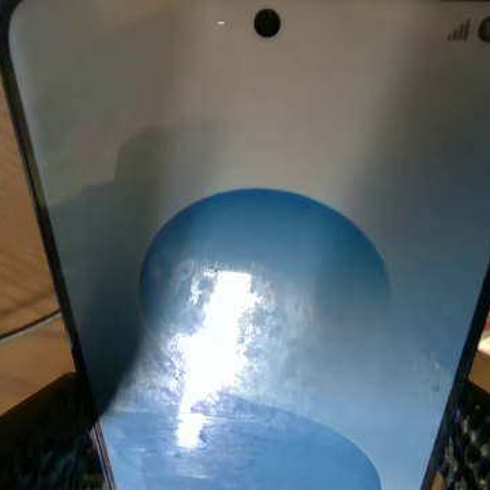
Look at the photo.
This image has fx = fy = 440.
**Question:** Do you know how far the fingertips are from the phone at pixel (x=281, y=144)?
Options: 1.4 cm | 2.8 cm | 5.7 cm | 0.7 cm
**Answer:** 5.7 cm

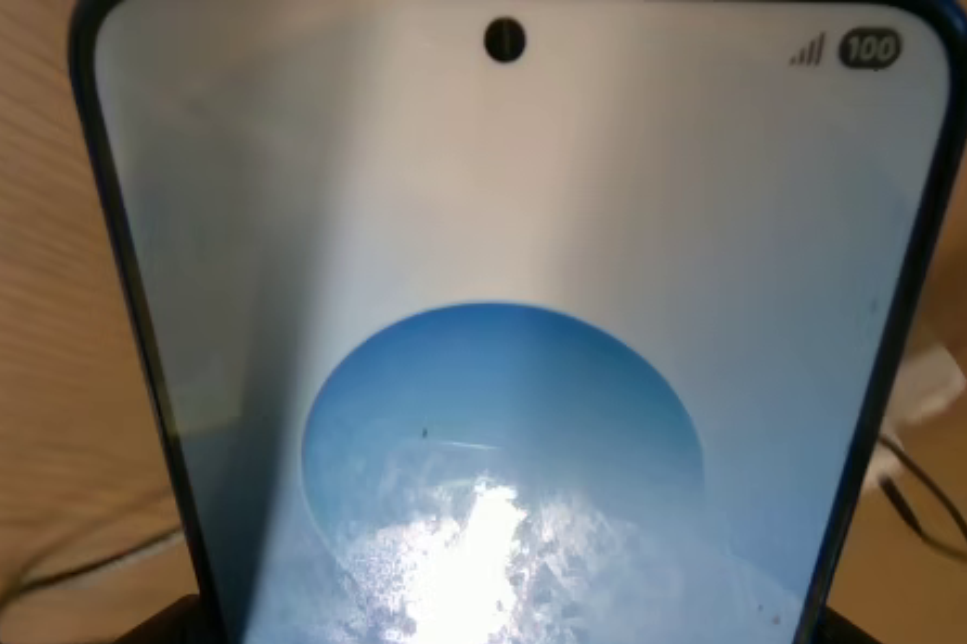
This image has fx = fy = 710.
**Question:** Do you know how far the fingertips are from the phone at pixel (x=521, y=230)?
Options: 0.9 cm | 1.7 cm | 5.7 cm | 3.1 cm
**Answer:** 5.7 cm

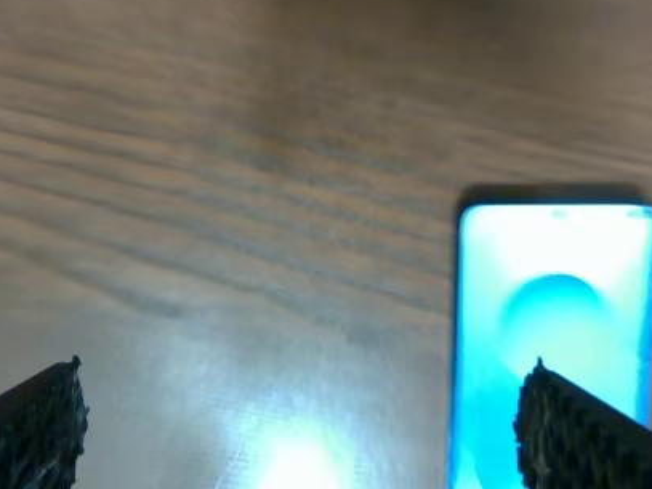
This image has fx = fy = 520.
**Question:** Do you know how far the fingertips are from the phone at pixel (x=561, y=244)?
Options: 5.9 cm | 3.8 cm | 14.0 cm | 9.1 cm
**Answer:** 14.0 cm

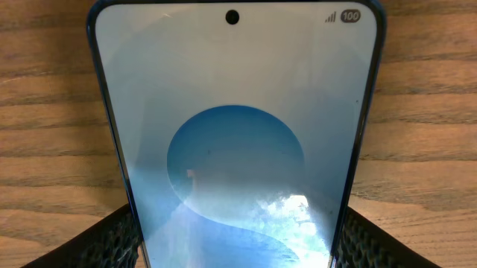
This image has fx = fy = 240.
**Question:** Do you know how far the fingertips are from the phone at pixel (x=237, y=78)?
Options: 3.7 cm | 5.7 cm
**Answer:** 5.7 cm

